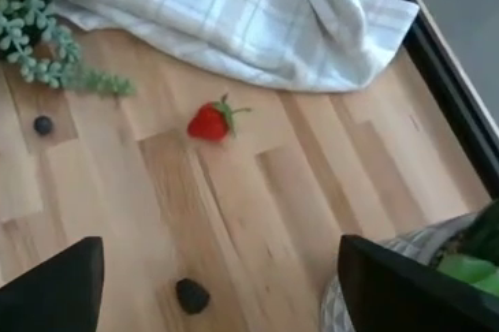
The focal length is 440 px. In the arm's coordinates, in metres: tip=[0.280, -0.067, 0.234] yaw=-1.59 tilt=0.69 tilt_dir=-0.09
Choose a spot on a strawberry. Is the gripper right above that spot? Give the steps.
Strawberry: at (209, 122)
Going straight down, the gripper lands at: (182, 308)
Offset right in the image ≈ 0.020 m
Offset up in the image ≈ 0.146 m
Image right, in the arm's axes = (cos(yaw), sin(yaw)) = (cos(-1.59), sin(-1.59)) = (-0.019, -1.000)
Image up, in the arm's axes = (-sin(yaw), cos(yaw)) = (1.000, -0.019)
Move = offset right * image right + offset up * image up = 0.020 * (-0.019, -1.000) + 0.146 * (1.000, -0.019) = (0.146, -0.023) m
New position = tip + move = (0.280, -0.067) + (0.146, -0.023) = (0.426, -0.090) m
Distance to move = sqrt(0.146^2 + (-0.023)^2) = 0.148 m
Lined up (within 0.02 m)? 0.148 >= 0.02, so no
